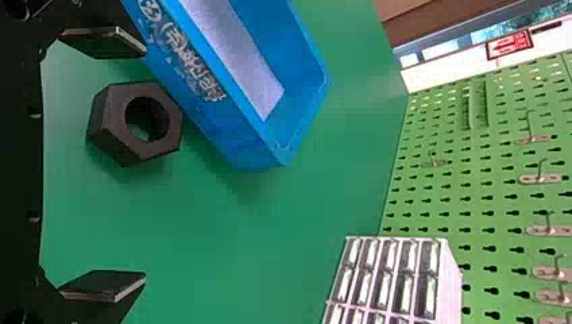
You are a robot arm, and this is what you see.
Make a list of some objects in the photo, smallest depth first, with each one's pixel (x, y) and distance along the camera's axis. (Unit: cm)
1. blue plastic bin: [181, 57], 35.7 cm
2. black hexagonal nut: [135, 123], 35.9 cm
3. metal pegboard hook: [557, 272], 57.0 cm
4. metal pegboard hook: [547, 230], 62.9 cm
5. metal pegboard hook: [538, 178], 71.6 cm
6. metal pegboard hook: [530, 139], 80.7 cm
7. green pegboard: [480, 161], 84.7 cm
8. red sign: [518, 41], 133.7 cm

